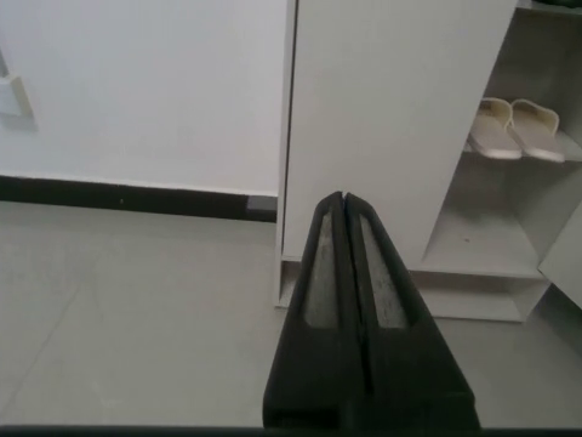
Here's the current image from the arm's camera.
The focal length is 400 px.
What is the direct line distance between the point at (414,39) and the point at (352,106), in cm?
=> 9.3 cm.
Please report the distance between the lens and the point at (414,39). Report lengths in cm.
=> 40.7 cm.
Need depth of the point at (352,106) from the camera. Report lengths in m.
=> 0.454 m.
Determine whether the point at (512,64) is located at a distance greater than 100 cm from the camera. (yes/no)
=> No.
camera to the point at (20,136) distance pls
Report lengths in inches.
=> 31.1 in.
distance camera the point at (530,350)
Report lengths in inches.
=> 26.5 in.
